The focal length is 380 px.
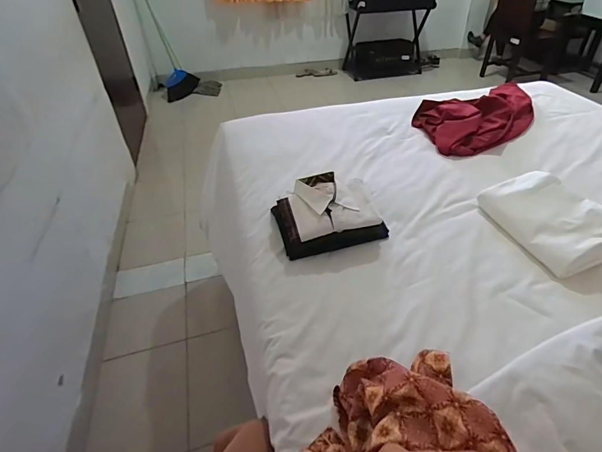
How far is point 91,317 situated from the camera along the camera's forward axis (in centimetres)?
130.1

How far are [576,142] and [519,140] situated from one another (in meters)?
0.192

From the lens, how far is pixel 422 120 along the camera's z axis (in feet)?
4.236

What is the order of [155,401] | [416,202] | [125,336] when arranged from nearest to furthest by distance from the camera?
[416,202]
[155,401]
[125,336]

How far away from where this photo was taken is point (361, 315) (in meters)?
0.731

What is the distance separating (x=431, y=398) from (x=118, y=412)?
1088 millimetres

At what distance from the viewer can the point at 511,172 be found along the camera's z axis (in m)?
1.070

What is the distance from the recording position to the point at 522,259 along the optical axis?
817mm

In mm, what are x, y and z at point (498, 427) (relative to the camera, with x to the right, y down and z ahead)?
(236, 239, 442)

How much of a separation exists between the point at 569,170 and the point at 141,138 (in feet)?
7.785

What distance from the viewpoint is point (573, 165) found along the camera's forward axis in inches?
43.25

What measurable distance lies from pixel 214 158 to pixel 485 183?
89.8 centimetres

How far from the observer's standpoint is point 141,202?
6.499 ft

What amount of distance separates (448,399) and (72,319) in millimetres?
1185

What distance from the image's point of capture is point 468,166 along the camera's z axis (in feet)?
3.606

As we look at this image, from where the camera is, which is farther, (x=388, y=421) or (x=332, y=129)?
(x=332, y=129)

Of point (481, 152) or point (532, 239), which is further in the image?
point (481, 152)

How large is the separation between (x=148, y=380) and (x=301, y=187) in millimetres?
838

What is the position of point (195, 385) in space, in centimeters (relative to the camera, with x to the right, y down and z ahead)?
(-33.1, 50.9, 127.2)

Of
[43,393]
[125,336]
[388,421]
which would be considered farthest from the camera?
[125,336]

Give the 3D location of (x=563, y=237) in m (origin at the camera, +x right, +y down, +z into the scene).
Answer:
(0.595, 0.025, 0.802)

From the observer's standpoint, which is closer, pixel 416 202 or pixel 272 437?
pixel 272 437

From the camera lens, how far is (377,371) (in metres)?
0.558
